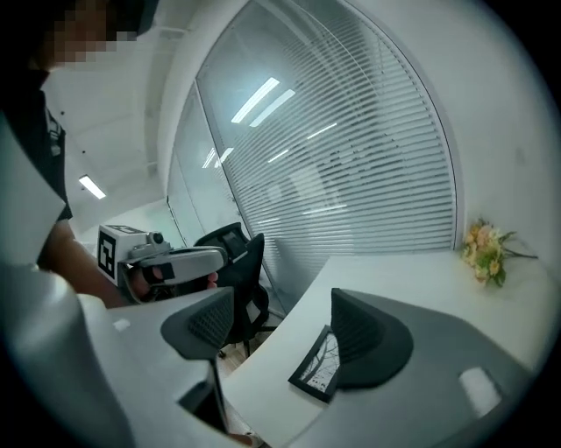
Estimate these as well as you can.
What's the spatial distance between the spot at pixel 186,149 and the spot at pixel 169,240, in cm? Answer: Close to 336.2 centimeters.
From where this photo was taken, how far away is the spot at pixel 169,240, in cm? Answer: I'd estimate 328.1 centimeters.
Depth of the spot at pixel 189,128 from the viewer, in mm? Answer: Maybe 1002 millimeters.
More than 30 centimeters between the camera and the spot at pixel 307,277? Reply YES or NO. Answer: YES
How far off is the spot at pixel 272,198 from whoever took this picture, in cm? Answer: Estimated at 69.3 centimeters.
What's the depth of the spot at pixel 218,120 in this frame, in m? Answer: Its depth is about 0.723 meters.
